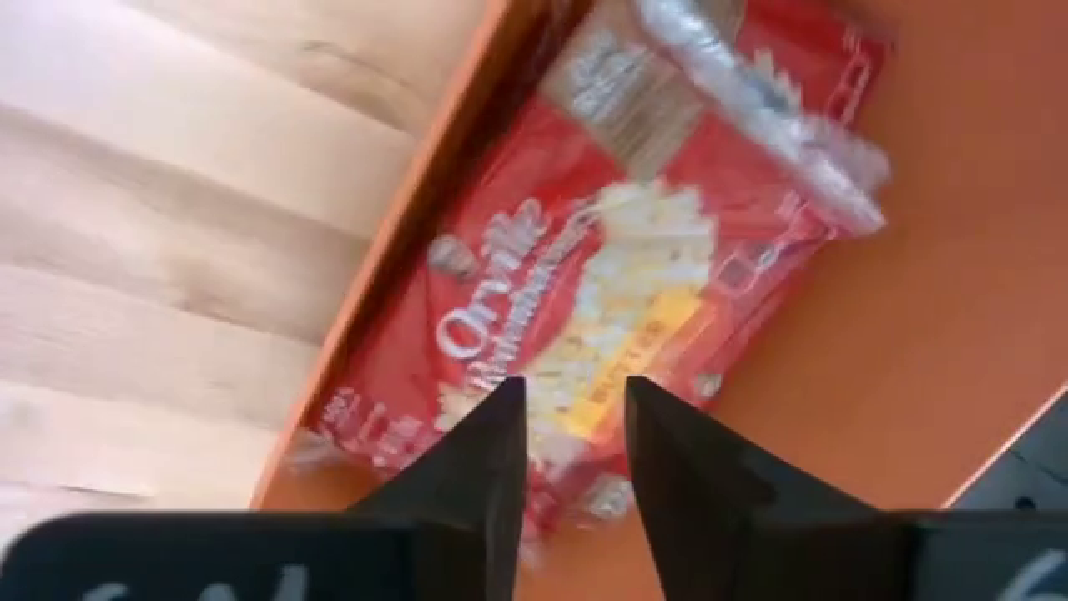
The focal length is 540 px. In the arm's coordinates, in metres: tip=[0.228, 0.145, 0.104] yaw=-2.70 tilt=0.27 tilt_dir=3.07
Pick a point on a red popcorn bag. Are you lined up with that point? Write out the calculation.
Red popcorn bag: at (568, 318)
Going straight down, the gripper lands at: (527, 286)
Offset right in the picture: about 0.012 m
Offset up in the picture: about -0.011 m
Picture right, in the arm's axes = (cos(yaw), sin(yaw)) = (cos(-2.70), sin(-2.70)) = (-0.904, -0.427)
Picture up, in the arm's axes = (-sin(yaw), cos(yaw)) = (0.427, -0.904)
Move = offset right * picture right + offset up * picture up = 0.012 * (-0.904, -0.427) + (-0.011) * (0.427, -0.904) = (-0.016, 0.005) m
Goal = tip + move = (0.228, 0.145) + (-0.016, 0.005) = (0.212, 0.150) m
Length of the move = sqrt((-0.016)^2 + 0.005^2) = 0.017 m
Lined up (within 0.02 m)? 0.017 < 0.02, so yes
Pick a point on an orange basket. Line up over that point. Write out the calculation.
Orange basket: at (935, 349)
Going straight down, the gripper lands at: (527, 286)
Offset right in the picture: about 0.133 m
Offset up in the picture: about -0.027 m
Picture right, in the arm's axes = (cos(yaw), sin(yaw)) = (cos(-2.70), sin(-2.70)) = (-0.904, -0.427)
Picture up, in the arm's axes = (-sin(yaw), cos(yaw)) = (0.427, -0.904)
Move = offset right * picture right + offset up * picture up = 0.133 * (-0.904, -0.427) + (-0.027) * (0.427, -0.904) = (-0.132, -0.032) m
Goal = tip + move = (0.228, 0.145) + (-0.132, -0.032) = (0.096, 0.113) m
Length of the move = sqrt((-0.132)^2 + (-0.032)^2) = 0.136 m
Lined up before the move (within 0.02 m)? 0.136 >= 0.02, so no
